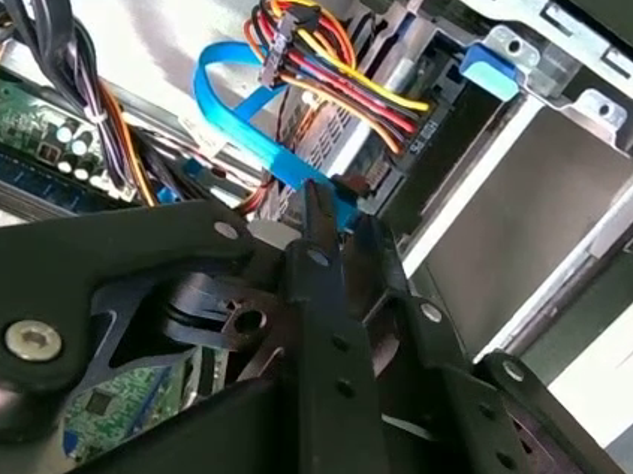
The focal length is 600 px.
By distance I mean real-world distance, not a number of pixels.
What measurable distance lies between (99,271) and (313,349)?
1.35 inches

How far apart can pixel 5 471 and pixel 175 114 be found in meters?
0.286

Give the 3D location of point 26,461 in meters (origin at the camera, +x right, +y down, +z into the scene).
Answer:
(-0.034, 0.026, 0.067)

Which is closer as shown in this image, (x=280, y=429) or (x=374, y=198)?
(x=280, y=429)

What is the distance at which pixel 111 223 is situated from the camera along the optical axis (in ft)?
0.327

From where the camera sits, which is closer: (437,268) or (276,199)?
(276,199)

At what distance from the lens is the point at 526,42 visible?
16.9 centimetres

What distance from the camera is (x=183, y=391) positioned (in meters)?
0.336

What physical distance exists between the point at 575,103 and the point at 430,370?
0.371ft

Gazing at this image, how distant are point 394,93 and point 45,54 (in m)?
0.133

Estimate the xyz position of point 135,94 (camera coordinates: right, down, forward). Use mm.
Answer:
(-99, -77, 325)

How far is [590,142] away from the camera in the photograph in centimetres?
24.1

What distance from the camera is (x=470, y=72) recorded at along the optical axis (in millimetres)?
169

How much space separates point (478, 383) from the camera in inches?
4.07

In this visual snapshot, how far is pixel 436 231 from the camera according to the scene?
0.200 meters

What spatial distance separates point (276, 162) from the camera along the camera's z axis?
0.181m

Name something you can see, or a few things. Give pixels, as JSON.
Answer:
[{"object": "blue data cable", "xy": [255, 94]}]
